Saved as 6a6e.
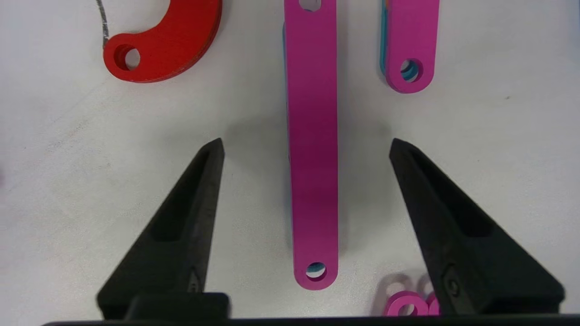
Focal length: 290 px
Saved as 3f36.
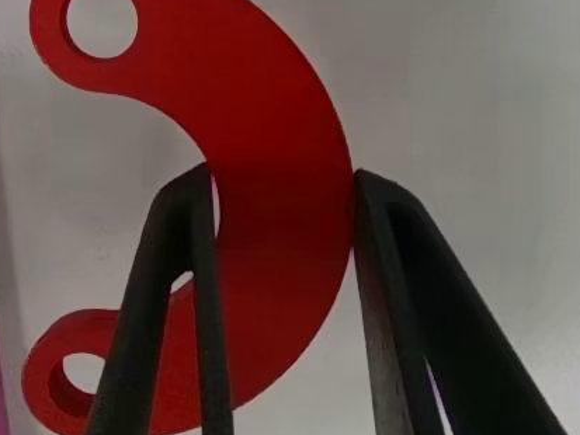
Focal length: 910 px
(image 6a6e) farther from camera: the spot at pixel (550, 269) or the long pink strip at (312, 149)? the spot at pixel (550, 269)
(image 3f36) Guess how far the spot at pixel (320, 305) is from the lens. around 13.5 cm
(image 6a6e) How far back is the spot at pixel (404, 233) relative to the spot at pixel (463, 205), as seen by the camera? around 5.6 cm
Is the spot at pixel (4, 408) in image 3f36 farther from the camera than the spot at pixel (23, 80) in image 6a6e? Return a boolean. true
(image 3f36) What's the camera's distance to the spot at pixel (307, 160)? around 12.9 cm
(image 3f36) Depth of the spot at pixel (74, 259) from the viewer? around 15.5 cm
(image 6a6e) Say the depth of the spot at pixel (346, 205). around 13.9 cm
